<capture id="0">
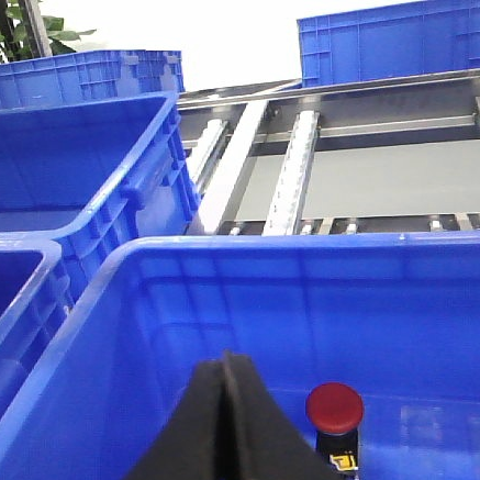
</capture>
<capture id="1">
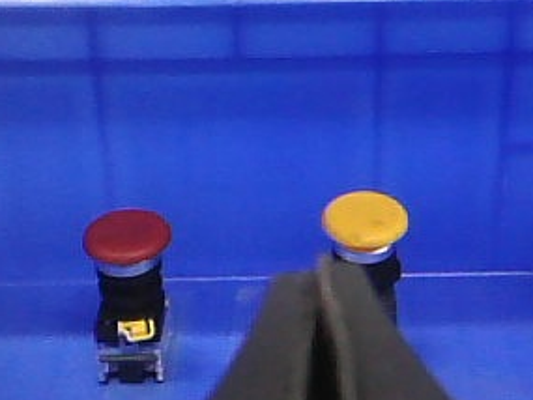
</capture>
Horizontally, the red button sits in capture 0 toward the right.
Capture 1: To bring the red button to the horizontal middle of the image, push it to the right.
